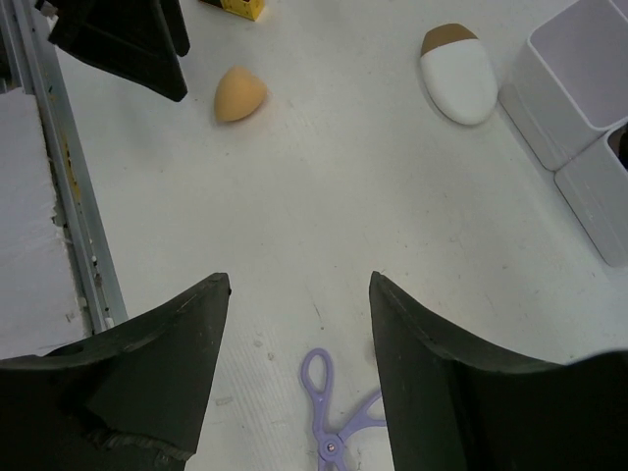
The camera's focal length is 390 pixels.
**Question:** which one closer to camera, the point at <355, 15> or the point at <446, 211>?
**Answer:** point at <446, 211>

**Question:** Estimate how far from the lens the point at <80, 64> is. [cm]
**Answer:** 41.1

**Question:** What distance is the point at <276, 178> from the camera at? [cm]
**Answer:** 35.5

